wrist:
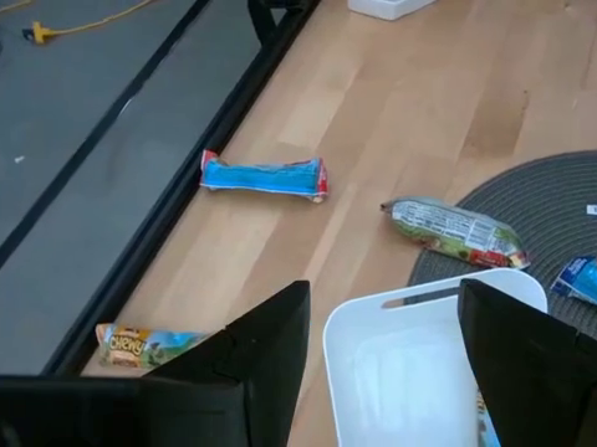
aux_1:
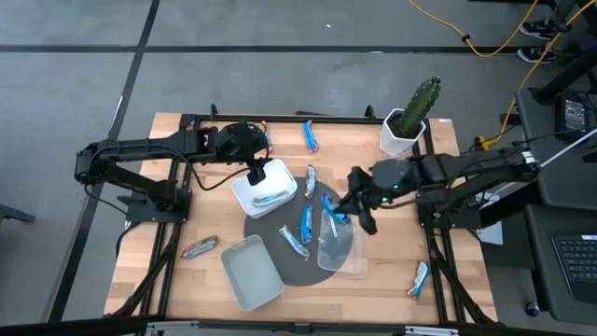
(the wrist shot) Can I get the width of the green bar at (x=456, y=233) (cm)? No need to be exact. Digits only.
4

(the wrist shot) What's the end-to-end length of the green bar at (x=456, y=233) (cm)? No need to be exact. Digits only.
12

